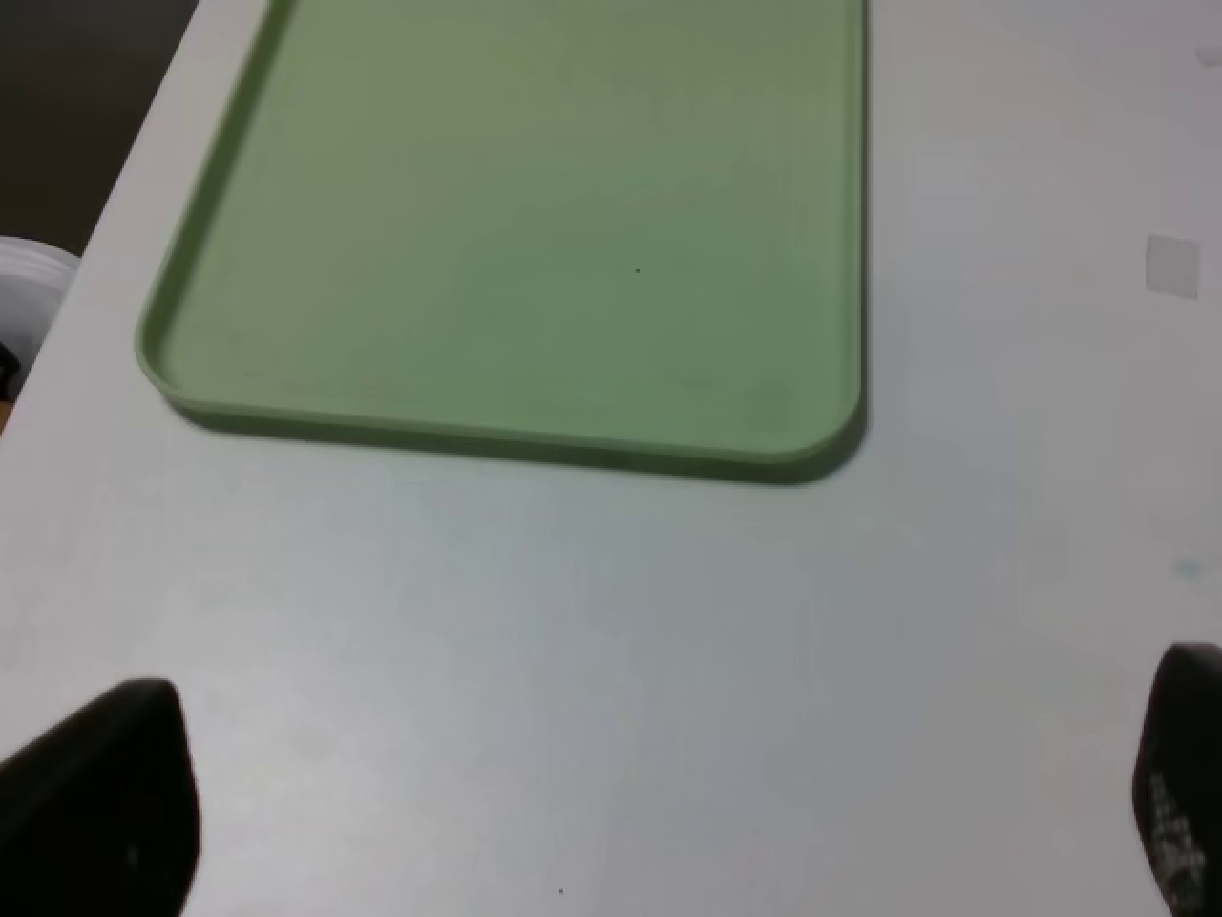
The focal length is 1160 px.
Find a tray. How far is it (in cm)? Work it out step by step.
Pixel: (499, 228)
Edge pixels: (174, 239), (860, 239)
Span in pixels = 860 − 174 = 686 px
Real span ≈ 26.8 cm
Depth = focal length × real span ÷ span in pixels = 1160 × 26.8 ÷ 686 = 45.3 cm
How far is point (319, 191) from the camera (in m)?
0.47
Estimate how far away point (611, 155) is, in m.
0.49
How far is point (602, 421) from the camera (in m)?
0.42
